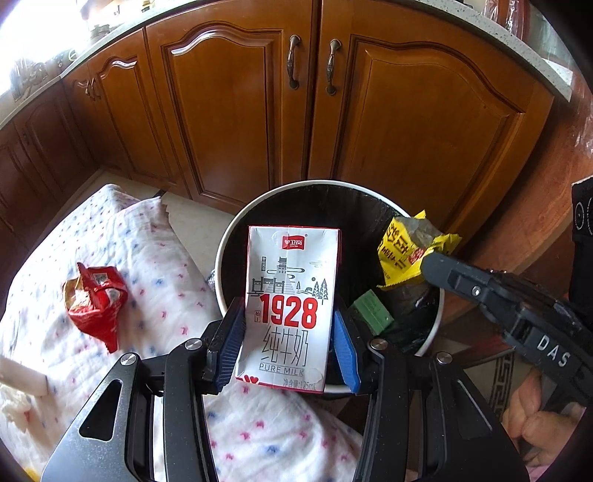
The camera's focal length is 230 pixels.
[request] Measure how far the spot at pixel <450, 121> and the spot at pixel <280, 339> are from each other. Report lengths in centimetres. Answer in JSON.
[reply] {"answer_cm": 41.9}
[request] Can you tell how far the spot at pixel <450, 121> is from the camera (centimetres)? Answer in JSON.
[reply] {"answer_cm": 27.4}
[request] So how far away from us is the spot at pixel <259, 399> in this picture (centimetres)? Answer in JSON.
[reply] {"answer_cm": 13.6}
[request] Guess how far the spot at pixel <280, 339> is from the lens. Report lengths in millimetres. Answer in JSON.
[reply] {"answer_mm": 103}
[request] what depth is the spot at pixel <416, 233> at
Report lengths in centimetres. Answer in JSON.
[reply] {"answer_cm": 13.7}
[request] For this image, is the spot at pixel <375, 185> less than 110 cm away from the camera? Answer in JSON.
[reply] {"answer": true}
